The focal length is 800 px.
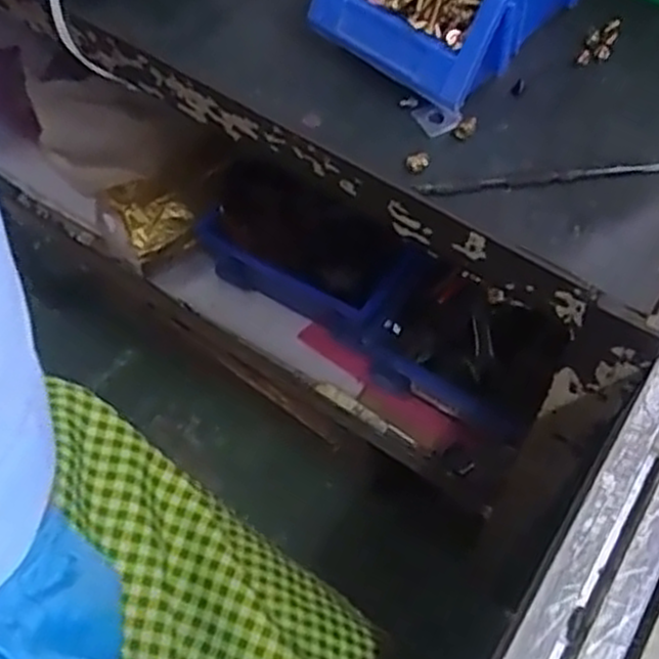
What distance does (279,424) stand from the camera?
1060 millimetres

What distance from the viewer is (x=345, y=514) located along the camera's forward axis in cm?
106.6

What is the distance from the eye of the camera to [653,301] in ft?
1.182

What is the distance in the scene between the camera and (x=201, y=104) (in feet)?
1.472

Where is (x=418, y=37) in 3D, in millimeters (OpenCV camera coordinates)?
(46, -153, 402)

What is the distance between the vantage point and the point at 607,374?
0.400 m

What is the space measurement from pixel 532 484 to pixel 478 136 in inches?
10.92

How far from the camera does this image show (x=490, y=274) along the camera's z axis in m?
0.401

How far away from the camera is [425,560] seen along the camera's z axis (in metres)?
1.031

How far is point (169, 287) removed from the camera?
835 millimetres

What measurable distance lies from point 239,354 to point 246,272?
95mm

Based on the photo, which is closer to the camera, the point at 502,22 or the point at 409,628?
the point at 502,22

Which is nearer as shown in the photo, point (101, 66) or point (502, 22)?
point (502, 22)

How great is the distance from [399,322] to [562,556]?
0.443 metres

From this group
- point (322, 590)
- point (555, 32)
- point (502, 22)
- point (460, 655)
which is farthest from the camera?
point (460, 655)

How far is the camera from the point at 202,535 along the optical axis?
0.456m

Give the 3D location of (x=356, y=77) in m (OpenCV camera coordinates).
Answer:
(0.015, -0.142, 0.439)

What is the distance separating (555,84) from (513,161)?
0.068 m

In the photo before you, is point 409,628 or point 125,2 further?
point 409,628

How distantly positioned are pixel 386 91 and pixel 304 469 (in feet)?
2.356

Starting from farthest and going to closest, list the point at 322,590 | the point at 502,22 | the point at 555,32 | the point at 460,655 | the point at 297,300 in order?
the point at 460,655
the point at 297,300
the point at 322,590
the point at 555,32
the point at 502,22

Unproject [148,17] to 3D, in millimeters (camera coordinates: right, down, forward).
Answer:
(-106, -185, 471)
